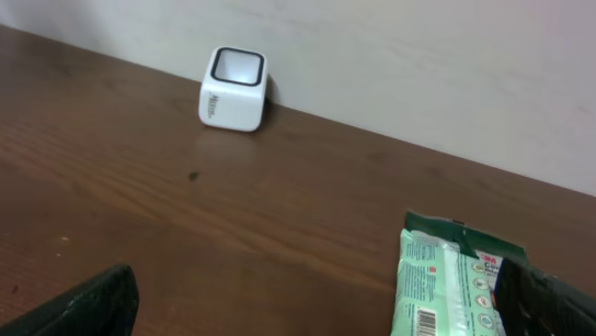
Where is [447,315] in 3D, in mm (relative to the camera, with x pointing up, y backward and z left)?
(-114, -270, -115)

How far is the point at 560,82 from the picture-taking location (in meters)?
0.51

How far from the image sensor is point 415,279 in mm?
301

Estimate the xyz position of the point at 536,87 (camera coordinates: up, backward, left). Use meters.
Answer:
(0.121, -0.517, -0.359)

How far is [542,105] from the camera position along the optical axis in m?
0.53

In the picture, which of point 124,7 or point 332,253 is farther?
point 124,7

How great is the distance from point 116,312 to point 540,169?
0.66 metres

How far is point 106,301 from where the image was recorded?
0.09m

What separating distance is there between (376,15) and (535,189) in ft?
1.22

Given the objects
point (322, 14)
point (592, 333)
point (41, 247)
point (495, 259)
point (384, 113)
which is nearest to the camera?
point (592, 333)

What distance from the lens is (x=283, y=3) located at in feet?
1.82

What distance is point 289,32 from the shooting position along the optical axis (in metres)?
0.57

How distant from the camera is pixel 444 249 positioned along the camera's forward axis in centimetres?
33.1

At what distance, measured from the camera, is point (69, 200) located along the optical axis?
13.49 inches

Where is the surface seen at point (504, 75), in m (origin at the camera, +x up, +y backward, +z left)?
(0.140, -0.521, -0.312)

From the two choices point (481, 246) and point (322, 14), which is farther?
point (322, 14)

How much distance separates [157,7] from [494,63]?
55.6cm

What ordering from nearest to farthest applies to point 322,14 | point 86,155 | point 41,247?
point 41,247
point 86,155
point 322,14

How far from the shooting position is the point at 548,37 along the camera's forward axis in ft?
1.58

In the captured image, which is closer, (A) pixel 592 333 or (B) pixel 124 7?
(A) pixel 592 333

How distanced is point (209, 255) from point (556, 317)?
11.22 inches

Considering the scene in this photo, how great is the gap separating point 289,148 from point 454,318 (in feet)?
1.02

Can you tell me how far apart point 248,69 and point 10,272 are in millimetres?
368
